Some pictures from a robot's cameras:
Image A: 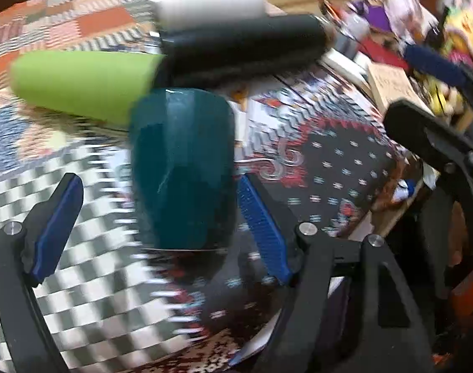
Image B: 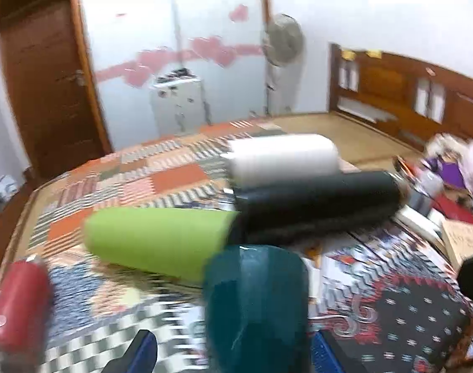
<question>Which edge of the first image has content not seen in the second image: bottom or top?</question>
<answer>bottom</answer>
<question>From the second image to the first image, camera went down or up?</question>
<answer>down</answer>
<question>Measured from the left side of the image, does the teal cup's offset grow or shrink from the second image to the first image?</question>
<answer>shrink</answer>
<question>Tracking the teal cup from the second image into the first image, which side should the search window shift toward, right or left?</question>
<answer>left</answer>
